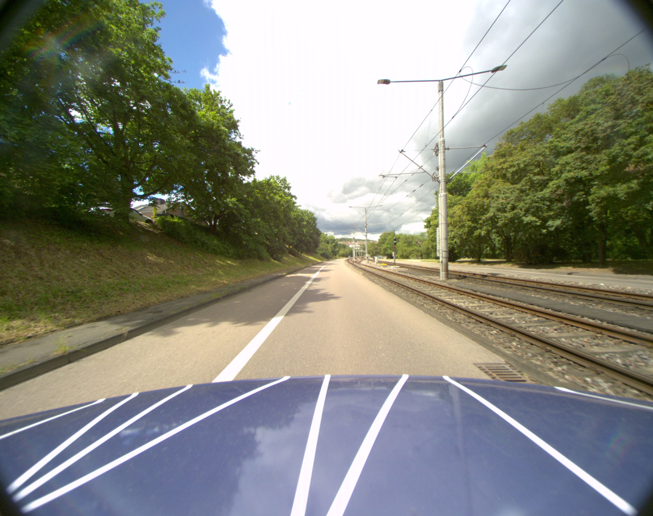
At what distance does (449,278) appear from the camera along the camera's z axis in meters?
13.9

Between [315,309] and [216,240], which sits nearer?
[315,309]

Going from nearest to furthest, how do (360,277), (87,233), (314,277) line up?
(87,233) < (360,277) < (314,277)

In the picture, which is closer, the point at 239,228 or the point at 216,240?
the point at 216,240

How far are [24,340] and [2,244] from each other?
561 centimetres

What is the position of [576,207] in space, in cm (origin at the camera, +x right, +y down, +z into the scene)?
(1574, -316, 1439)

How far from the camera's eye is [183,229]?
758 inches

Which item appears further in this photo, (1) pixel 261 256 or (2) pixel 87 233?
(1) pixel 261 256

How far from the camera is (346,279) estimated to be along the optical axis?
54.4ft

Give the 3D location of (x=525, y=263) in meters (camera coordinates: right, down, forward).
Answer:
(18.93, 0.53, 21.74)

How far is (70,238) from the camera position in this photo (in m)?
10.1

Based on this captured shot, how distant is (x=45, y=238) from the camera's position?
914cm

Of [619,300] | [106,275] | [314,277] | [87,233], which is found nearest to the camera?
[619,300]

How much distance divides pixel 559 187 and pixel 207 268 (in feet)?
75.2

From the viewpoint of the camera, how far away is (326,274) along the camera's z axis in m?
21.4

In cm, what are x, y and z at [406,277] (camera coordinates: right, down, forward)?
(523, 127, 1494)

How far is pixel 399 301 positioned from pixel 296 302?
378 centimetres

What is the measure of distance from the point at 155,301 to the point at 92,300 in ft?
5.17

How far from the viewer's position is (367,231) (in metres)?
43.8

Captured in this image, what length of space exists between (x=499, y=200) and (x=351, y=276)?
45.1 ft

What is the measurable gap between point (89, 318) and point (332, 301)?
687 centimetres

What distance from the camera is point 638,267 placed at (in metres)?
13.2

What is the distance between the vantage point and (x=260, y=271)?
67.1 ft
